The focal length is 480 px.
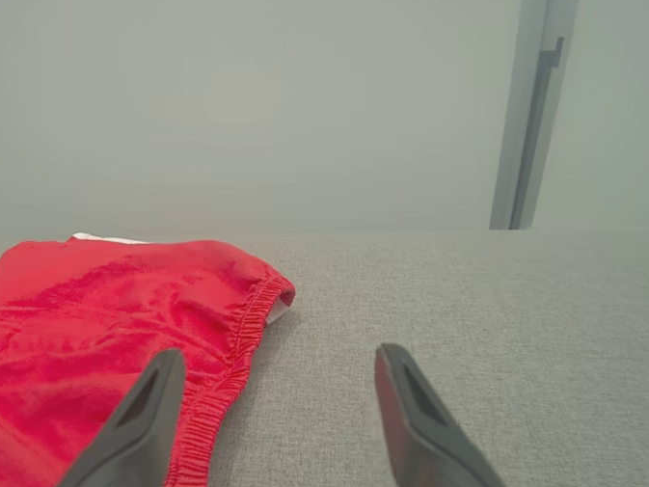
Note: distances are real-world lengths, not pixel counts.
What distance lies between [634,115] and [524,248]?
1.269 feet

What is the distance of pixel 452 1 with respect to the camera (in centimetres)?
64.6

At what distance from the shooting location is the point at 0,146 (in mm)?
713

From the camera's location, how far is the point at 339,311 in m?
0.337

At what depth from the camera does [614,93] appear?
2.231 feet

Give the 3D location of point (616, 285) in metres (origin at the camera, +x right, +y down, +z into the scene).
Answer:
(0.218, 0.033, 0.377)

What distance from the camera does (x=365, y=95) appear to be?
2.262ft

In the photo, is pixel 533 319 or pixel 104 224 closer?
pixel 533 319

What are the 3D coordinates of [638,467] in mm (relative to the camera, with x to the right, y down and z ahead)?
(144, 103, 224)

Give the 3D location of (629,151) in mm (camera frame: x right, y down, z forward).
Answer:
(418, -125, 708)

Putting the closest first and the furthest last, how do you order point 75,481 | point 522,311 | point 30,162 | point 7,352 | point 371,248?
point 75,481 → point 7,352 → point 522,311 → point 371,248 → point 30,162

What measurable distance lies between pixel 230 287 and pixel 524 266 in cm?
23.9

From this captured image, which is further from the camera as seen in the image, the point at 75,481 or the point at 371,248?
the point at 371,248

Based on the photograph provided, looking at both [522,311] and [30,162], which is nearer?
[522,311]

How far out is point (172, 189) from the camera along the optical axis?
29.40 inches

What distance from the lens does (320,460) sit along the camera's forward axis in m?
0.223

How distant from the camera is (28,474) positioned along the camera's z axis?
19.1cm

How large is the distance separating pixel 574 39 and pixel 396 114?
0.775 feet

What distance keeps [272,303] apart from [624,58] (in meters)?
0.621

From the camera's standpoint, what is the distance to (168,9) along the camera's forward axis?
0.640 m

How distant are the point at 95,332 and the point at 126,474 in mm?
256

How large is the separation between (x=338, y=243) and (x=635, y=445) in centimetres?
27.2

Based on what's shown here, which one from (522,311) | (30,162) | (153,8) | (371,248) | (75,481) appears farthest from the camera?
(30,162)
